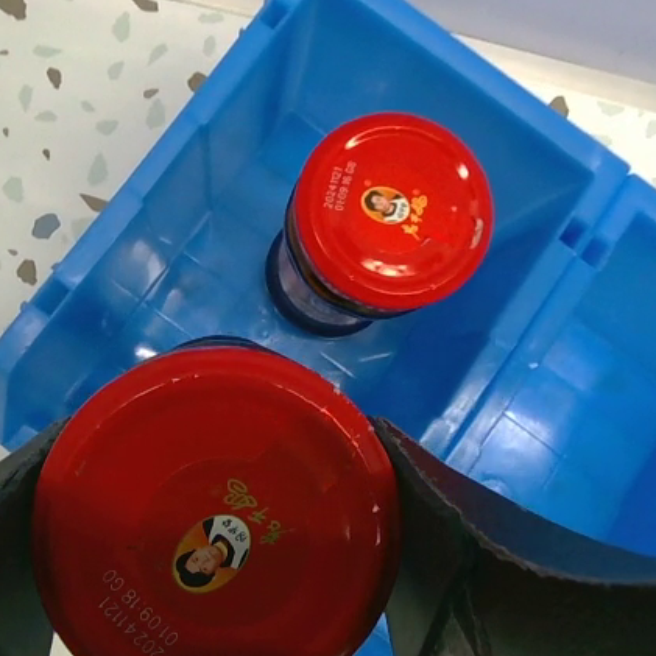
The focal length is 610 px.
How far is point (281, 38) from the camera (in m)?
0.23
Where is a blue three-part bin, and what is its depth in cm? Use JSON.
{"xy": [580, 379], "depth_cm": 33.6}
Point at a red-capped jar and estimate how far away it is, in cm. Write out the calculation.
Pixel: (385, 234)
Opposite edges: (293, 196), (478, 267)
Size in the image = √((478 − 293)² + (267 − 196)²) = 198 px
Physical size ≈ 6.4 cm
Distance = focal length × physical size ÷ size in the image = 610 × 6.4 ÷ 198 = 19.7 cm
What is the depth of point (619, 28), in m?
0.34
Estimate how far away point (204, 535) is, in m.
0.11
